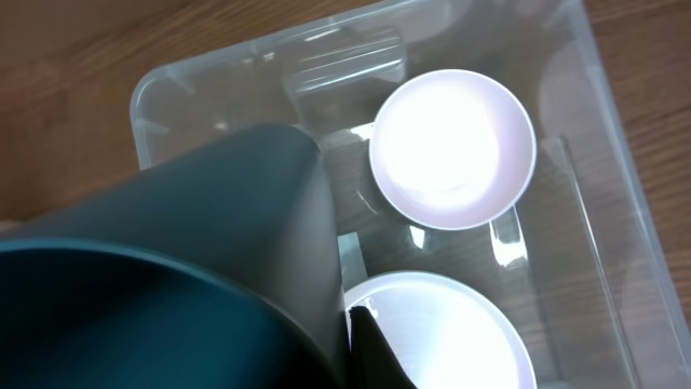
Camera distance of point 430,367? 29.3 cm
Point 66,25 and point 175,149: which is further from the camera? point 66,25
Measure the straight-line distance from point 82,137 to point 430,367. 42.1 cm
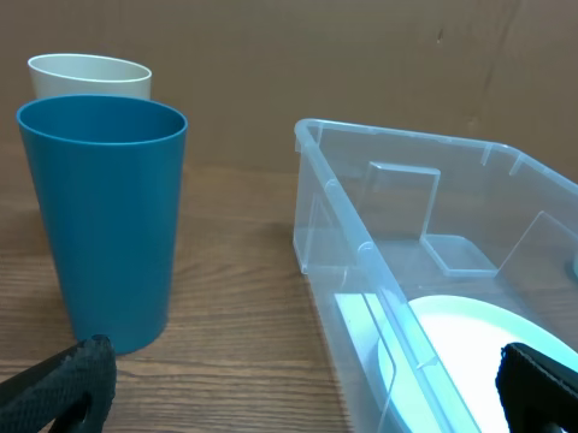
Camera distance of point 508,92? 59.0 cm
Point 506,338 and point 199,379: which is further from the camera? point 506,338
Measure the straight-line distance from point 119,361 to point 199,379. 5.9 cm
